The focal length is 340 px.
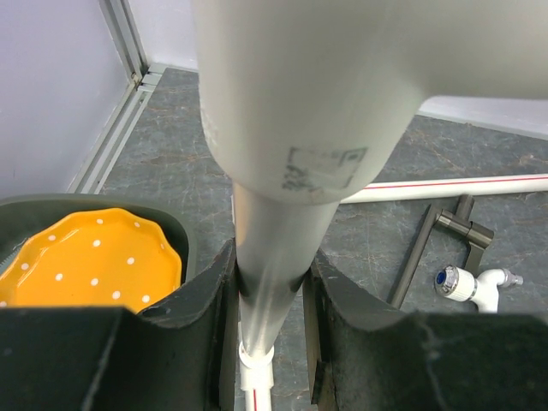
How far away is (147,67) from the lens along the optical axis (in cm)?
58.9

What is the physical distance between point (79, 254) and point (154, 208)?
0.323ft

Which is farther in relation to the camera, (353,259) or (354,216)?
(354,216)

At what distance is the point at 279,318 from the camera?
0.520 feet

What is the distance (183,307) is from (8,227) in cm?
41.0

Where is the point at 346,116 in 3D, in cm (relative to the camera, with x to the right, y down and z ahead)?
(1.0, -1.4, 5.1)

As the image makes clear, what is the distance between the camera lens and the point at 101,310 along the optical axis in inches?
1.35

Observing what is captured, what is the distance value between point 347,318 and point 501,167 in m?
0.560

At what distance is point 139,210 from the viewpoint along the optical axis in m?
0.376

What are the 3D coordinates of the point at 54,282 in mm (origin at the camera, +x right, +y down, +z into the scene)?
(-241, 81, 357)

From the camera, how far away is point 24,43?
376 millimetres

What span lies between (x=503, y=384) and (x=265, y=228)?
0.194 ft

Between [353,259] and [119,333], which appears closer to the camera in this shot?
[119,333]

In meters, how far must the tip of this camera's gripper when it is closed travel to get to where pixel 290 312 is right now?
0.259

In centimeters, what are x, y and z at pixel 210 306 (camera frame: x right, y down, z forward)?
(-1.6, 2.4, 8.0)

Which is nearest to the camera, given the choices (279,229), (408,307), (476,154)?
(279,229)

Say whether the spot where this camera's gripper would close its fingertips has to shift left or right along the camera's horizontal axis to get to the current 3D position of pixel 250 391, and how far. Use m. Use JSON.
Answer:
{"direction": "left", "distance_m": 0.025}

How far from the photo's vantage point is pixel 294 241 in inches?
3.50

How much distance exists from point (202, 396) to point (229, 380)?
0.026 metres

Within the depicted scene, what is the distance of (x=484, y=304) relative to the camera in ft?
1.265

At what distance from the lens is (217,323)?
7.1 centimetres

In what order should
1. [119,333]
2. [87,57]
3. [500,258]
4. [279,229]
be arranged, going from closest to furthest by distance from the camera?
[119,333] → [279,229] → [500,258] → [87,57]

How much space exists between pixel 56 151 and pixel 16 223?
5.10 inches

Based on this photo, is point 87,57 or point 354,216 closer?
point 354,216

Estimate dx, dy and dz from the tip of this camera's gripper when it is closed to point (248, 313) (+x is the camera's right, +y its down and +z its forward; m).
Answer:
(-0.012, 0.029, 0.000)

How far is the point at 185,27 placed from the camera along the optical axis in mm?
529

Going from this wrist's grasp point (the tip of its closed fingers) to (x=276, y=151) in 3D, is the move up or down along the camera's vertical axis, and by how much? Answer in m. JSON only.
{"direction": "up", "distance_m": 0.028}
